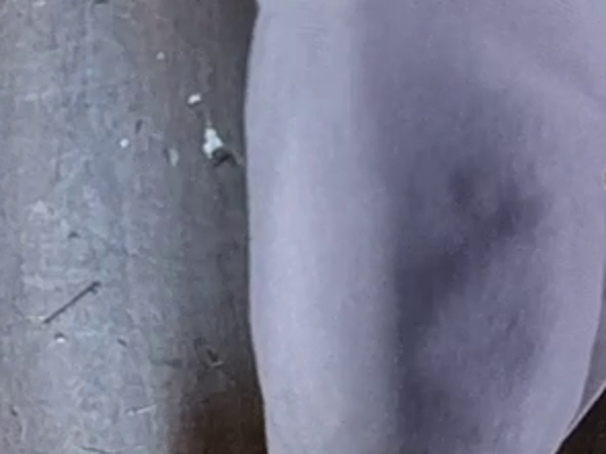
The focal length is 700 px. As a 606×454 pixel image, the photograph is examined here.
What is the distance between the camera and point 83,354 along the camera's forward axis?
11.0 centimetres

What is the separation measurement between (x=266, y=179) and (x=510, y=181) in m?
0.029

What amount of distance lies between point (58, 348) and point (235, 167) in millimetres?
42

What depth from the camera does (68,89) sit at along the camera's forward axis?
0.106 meters

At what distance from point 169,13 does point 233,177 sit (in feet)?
0.091

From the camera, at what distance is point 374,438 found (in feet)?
0.252

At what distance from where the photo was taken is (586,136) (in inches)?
3.05

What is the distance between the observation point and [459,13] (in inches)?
3.02

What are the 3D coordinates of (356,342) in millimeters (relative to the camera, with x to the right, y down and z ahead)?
(6, 13, 77)

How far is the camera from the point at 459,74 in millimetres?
77

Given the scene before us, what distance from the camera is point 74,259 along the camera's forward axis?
0.356 feet

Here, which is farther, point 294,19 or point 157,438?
point 157,438

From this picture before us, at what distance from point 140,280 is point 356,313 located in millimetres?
45

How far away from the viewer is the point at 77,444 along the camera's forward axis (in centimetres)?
11.1

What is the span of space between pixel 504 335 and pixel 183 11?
6.8cm

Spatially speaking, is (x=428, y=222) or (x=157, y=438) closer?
(x=428, y=222)

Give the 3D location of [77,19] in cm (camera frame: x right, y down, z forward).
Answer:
(-3.7, -3.2, 10.5)

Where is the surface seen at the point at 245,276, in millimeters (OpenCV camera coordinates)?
(-9, 8, 109)

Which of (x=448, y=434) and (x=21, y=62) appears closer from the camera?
(x=448, y=434)

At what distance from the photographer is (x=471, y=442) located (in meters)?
0.077
